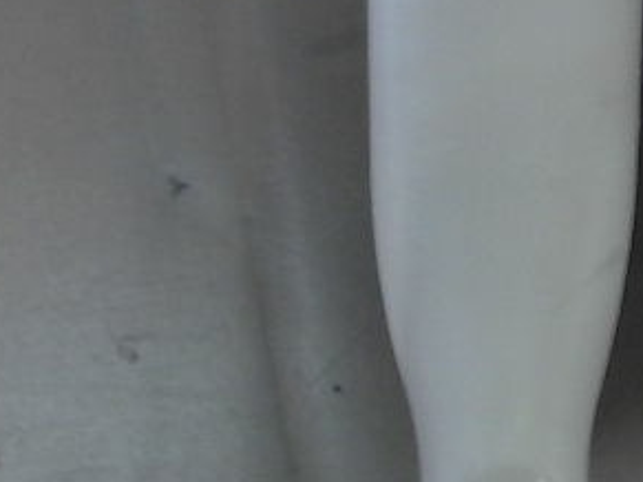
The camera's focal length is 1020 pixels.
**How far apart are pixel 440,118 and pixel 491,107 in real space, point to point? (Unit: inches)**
0.3 inches

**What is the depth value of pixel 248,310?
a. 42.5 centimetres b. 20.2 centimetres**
b. 20.2 centimetres

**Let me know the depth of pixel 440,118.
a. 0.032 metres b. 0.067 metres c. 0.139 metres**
c. 0.139 metres

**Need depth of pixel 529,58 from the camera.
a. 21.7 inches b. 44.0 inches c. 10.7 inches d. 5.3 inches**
d. 5.3 inches

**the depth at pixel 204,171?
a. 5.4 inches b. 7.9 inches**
b. 7.9 inches

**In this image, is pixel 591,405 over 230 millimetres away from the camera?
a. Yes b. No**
b. No

